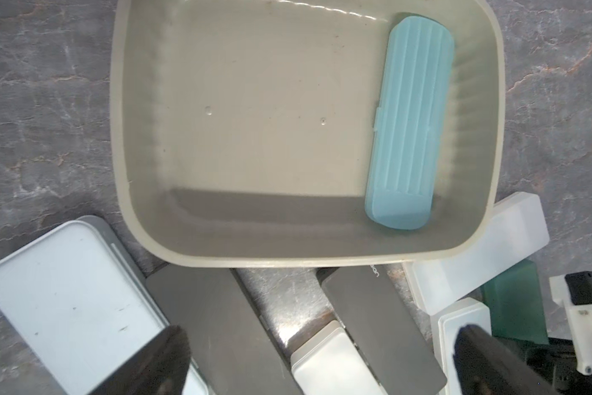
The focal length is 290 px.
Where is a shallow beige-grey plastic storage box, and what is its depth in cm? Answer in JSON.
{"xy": [255, 20], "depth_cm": 29.3}
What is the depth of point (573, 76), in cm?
40.5
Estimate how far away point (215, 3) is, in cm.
28.3
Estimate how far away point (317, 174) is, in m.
0.317
